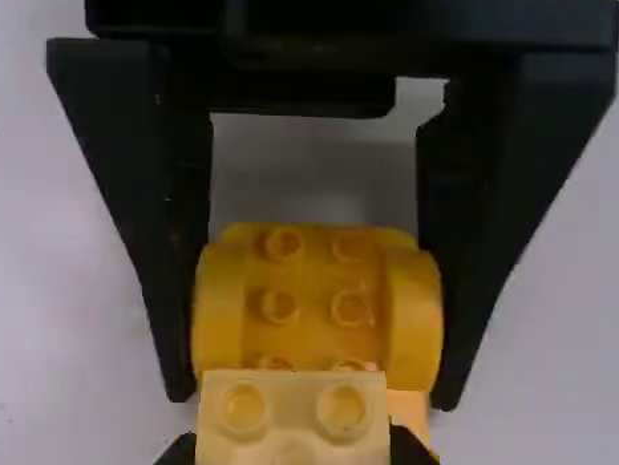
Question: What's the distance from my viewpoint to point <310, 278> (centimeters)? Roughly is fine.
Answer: 11 centimeters.

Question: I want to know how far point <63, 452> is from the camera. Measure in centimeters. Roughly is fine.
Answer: 13 centimeters.

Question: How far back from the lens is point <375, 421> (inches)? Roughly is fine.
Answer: 3 inches.

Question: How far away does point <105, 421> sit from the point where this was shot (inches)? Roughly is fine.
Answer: 5 inches.

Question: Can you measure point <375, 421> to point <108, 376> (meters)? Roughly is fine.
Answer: 0.08 meters.

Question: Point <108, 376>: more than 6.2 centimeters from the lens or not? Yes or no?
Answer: Yes.

